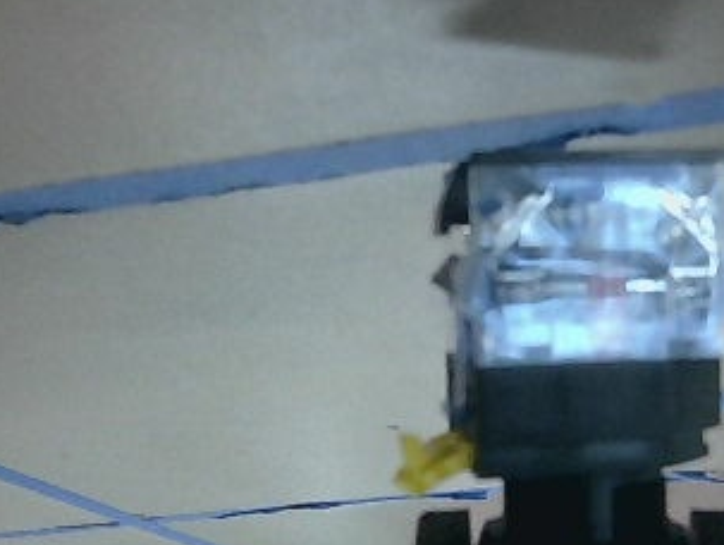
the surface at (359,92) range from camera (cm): 16.4
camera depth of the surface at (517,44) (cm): 15.2
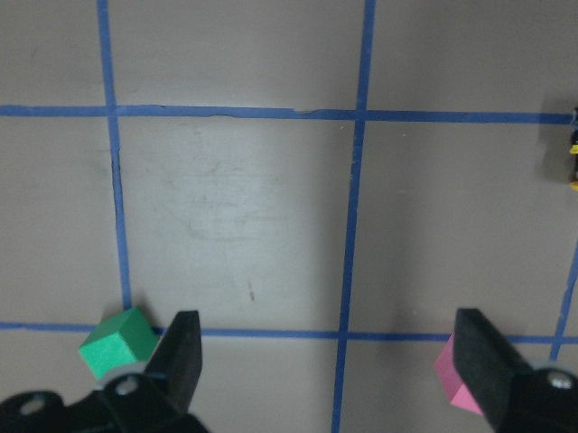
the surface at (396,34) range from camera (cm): 38.1
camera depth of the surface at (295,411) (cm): 50.2
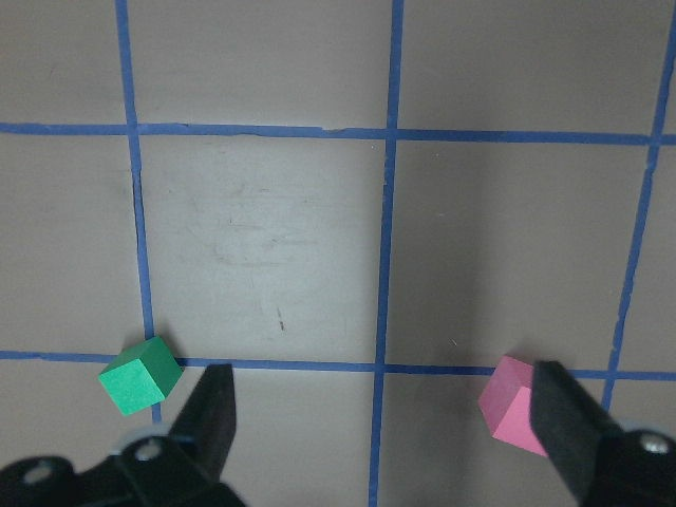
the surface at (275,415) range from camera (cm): 53.2
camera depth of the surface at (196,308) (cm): 50.1
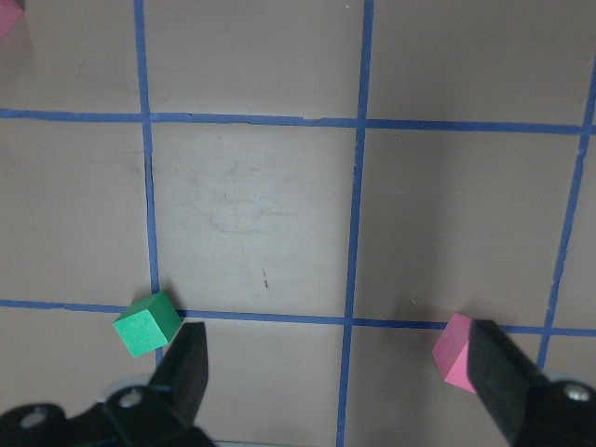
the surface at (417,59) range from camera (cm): 45.1
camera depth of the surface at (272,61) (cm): 45.9
